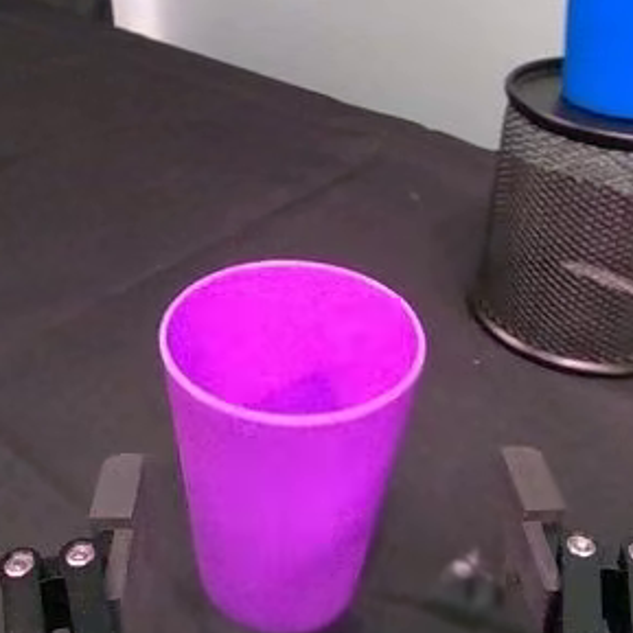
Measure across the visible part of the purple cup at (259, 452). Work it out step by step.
Real span ≈ 9.3 cm
Endpoints: (215, 604), (316, 264)
Span in the image = √((316 - 215)² + (604 - 264)²) = 355 px
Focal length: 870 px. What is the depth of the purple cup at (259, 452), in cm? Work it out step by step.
Depth = focal length × real span / span in the image = 870 × 9.3 / 355 = 22.8 cm
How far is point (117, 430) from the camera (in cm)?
28.8
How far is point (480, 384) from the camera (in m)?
0.319
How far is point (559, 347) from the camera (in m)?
0.329
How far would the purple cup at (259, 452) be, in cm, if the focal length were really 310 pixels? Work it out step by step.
Depth = focal length × real span / span in the image = 310 × 9.3 / 355 = 8.1 cm
